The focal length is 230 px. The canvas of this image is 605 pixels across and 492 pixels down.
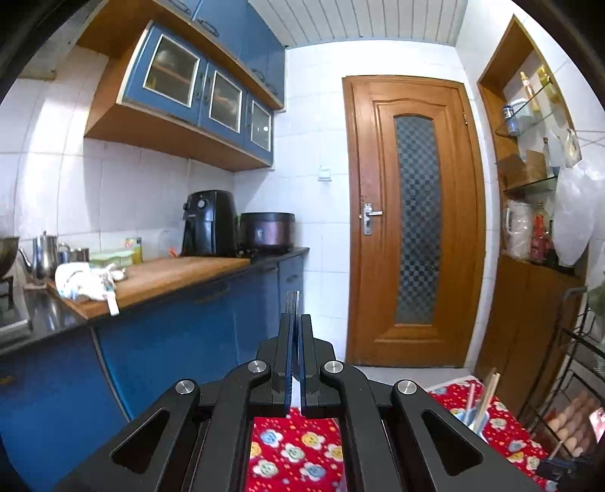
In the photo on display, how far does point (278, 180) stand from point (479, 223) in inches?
51.18

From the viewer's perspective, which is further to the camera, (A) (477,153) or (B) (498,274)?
(A) (477,153)

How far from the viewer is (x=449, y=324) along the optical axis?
47.46 inches

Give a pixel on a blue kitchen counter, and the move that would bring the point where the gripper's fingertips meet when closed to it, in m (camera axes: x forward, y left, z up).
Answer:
(183, 328), offset (0.384, 0.285, -0.136)

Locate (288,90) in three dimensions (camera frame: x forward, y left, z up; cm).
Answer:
(133.4, 6.5, 118.6)

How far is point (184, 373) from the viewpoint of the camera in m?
0.51

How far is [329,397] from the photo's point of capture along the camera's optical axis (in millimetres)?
68

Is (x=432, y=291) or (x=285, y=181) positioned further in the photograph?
(x=285, y=181)

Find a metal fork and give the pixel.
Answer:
[293, 303]

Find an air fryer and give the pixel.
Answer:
(208, 223)

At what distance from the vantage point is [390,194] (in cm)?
123.0

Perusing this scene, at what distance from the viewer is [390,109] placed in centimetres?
114.0

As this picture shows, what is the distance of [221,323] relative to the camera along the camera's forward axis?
0.68 metres

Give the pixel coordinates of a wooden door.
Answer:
[412,223]

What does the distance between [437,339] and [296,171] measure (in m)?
1.40

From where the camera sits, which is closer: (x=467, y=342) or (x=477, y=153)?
(x=477, y=153)

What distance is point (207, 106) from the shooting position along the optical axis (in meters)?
0.77

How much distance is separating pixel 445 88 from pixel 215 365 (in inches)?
75.77

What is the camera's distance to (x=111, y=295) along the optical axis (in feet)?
1.01

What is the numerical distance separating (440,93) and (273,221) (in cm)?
137.5

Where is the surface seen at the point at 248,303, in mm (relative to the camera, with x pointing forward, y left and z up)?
(835, 181, -161)
